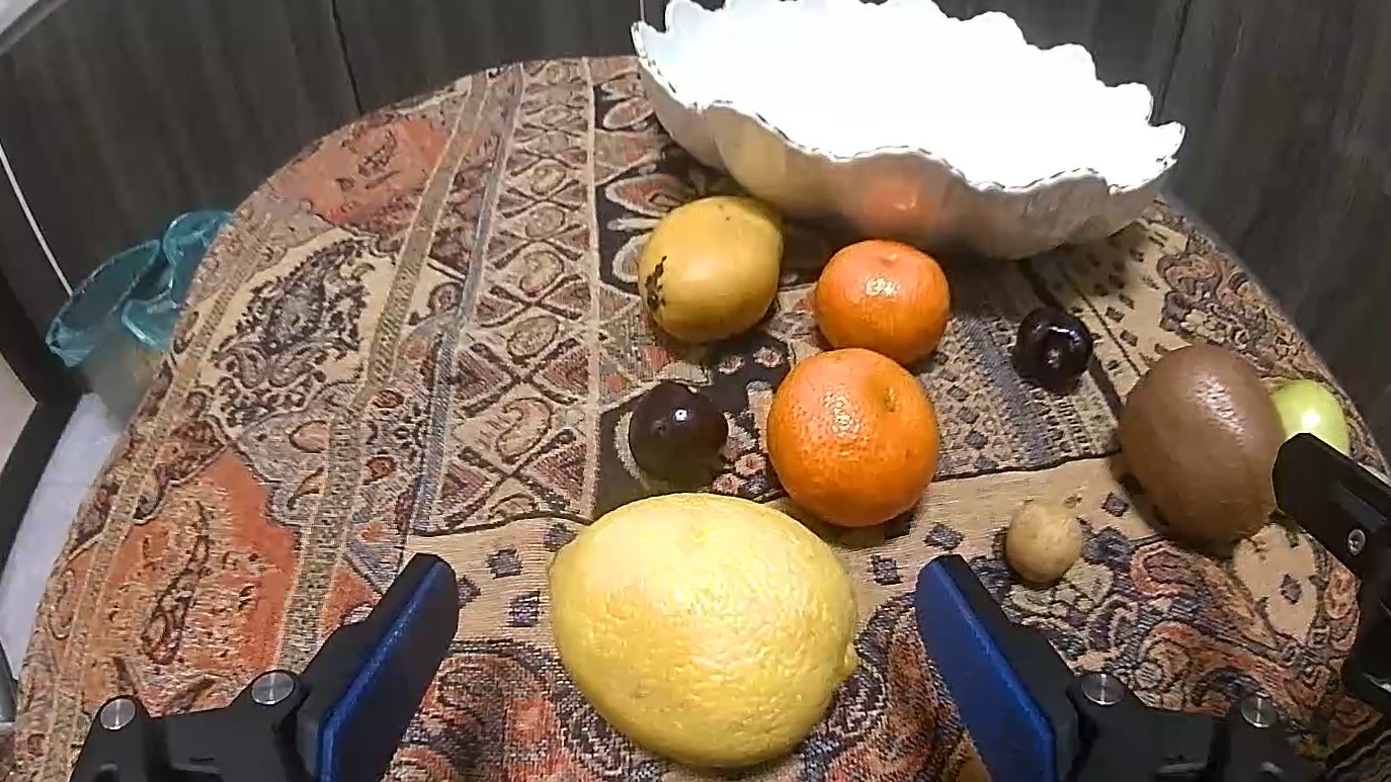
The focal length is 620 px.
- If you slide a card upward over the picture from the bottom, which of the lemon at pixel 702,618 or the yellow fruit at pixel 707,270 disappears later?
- The yellow fruit.
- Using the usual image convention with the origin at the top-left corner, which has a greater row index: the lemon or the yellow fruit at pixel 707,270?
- The lemon.
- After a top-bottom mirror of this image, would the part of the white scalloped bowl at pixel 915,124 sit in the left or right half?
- Right.
